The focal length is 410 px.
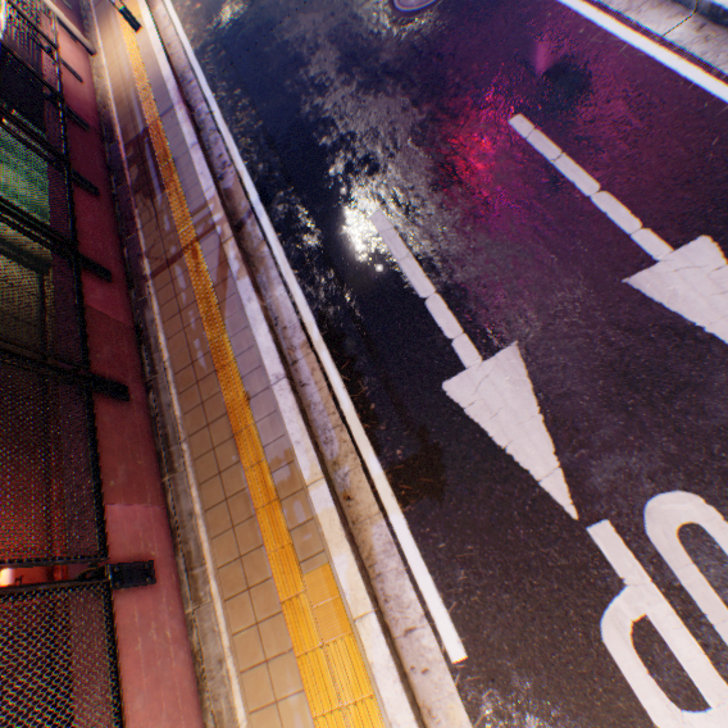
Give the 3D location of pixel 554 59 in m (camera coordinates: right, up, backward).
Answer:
(2.47, 3.97, -5.57)

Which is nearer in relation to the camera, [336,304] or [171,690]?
[171,690]

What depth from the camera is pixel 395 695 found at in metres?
3.54

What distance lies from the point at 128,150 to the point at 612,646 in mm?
11211

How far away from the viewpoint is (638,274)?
13.9ft

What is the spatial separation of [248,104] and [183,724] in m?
9.46

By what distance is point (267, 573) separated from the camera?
4.33 meters

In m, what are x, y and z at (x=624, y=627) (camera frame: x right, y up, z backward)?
(2.08, -2.11, -3.34)

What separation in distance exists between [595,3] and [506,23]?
110 centimetres

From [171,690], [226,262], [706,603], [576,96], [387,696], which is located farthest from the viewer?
[226,262]

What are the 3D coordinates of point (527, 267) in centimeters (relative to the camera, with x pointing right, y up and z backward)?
(182, 108, -470)

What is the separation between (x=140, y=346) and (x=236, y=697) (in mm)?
4853

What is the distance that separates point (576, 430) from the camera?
3.96 metres

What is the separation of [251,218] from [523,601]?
20.8 feet

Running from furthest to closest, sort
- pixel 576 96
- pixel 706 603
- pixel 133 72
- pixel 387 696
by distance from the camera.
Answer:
pixel 133 72 > pixel 576 96 > pixel 387 696 > pixel 706 603

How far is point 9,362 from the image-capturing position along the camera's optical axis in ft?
13.8

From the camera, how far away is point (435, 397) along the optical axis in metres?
4.56

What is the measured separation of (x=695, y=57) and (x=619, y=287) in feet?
9.66

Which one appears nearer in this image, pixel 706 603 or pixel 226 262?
pixel 706 603

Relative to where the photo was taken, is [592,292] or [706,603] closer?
[706,603]

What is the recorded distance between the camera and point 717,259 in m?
4.04

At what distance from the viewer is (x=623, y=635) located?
3.32 metres

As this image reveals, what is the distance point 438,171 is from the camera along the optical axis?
18.5ft
